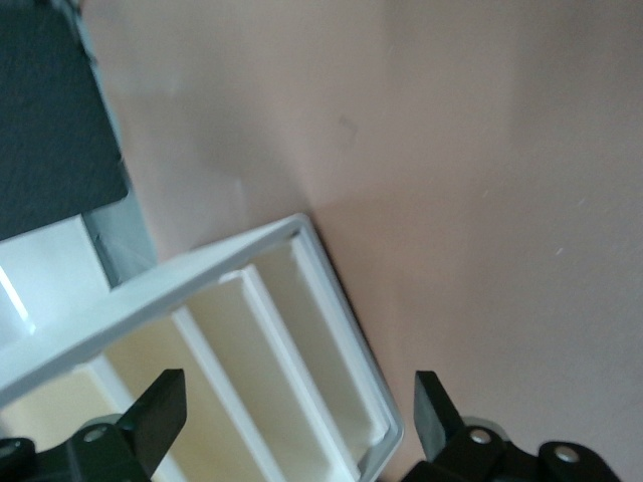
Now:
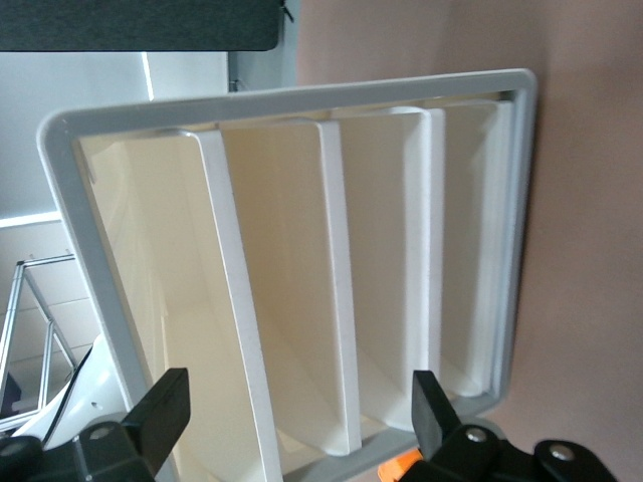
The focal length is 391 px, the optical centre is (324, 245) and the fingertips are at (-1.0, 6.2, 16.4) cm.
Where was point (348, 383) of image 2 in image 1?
[274, 477]
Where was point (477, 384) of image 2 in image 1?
[379, 428]
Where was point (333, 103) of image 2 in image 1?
[174, 298]
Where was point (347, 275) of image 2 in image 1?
[237, 403]
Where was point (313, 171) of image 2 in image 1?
[182, 344]
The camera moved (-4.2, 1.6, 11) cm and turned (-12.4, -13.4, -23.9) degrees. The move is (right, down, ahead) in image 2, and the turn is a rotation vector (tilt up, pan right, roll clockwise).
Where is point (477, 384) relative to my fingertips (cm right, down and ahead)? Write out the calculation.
Match in image 1: (379, 428)
Lens distortion: small
Corrected for the turn = (379, 428) rotated by (12.4, 13.4, 23.9) degrees = (405, 364)
Shift in x = 405 - 477 = -72 px
Pixels from centre = 405 - 324 = 81 px
Depth = (focal length * move right - pixels from centre * move ahead) / shift = (391 * (-4.2) - 81 * 11) / (-72) = (-1642.2 - 891) / (-72) = -2533.2 / (-72) = 35.2 cm
Right of the camera ≈ 13.9 cm
Down from the camera ≈ 12.6 cm
From the fingertips = (right, down, depth) - fingertips = (13.9, 12.6, 35.2) - (-1.0, 6.2, 16.4) = (14.9, 6.4, 18.8) cm
Would closing now pinch that exact spot? no
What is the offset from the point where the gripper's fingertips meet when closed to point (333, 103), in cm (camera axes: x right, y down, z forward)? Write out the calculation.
Match in image 1: (174, 298)
Lens distortion: small
Corrected for the turn = (174, 298) rotated by (12.4, 13.4, 23.9) degrees = (278, 171)
Shift in y = 171 - 103 = 68 px
Pixels from centre = 171 - 245 = -74 px
Depth = (focal length * move down - pixels from centre * move ahead) / shift = (391 * 1.6 - (-74) * 11) / 68 = (625.6 - (-814)) / 68 = 1439.6 / 68 = 21.2 cm
Right of the camera = (x - centre x) * depth / focal length = (333 - 324) * 21.2 / 391 = 0.5 cm
Down from the camera = (y - centre y) * depth / focal length = (103 - 245) * 21.2 / 391 = -7.7 cm
From the fingertips = (right, down, depth) - fingertips = (0.5, -7.7, 21.2) - (-1.0, 6.2, 16.4) = (1.5, -13.9, 4.8) cm
Would closing now pinch that exact spot? no
